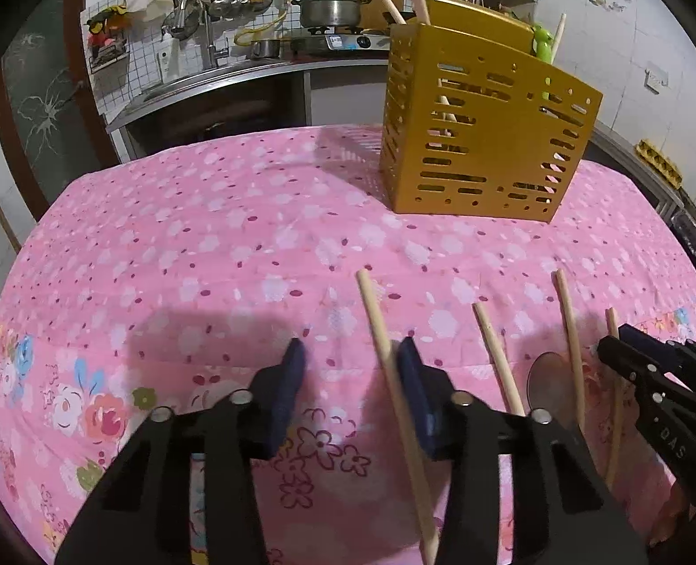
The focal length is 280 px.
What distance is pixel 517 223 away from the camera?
191 millimetres

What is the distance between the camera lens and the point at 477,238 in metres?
0.177

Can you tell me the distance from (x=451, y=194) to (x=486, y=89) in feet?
0.265

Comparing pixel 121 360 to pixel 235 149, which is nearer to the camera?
pixel 121 360

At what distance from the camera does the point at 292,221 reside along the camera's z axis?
180 mm

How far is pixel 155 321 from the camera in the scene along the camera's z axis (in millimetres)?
131

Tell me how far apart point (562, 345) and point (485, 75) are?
0.163 metres

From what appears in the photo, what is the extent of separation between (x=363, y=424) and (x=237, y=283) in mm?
100

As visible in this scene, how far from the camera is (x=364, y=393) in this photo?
11.5 centimetres

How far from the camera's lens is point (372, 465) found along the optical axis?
0.313ft

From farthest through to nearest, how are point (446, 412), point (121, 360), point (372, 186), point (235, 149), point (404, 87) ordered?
point (235, 149) → point (372, 186) → point (404, 87) → point (121, 360) → point (446, 412)

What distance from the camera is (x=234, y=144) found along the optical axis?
0.867 feet

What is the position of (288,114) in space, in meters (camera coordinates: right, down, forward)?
(-0.216, -0.603, 0.853)

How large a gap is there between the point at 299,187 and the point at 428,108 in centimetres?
11.5

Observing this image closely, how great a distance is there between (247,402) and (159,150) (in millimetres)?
946

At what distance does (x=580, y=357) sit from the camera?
0.386ft

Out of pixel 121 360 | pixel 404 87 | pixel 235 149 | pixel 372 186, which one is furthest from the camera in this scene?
pixel 235 149

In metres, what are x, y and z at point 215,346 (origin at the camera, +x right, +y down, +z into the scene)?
(-0.066, 0.032, 0.125)

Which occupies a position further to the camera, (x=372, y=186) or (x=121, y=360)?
(x=372, y=186)

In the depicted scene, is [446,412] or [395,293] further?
[395,293]

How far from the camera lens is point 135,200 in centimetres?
20.6

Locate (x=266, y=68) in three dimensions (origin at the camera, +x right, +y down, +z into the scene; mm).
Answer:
(-242, -628, 611)

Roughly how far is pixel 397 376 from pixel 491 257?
0.104 meters
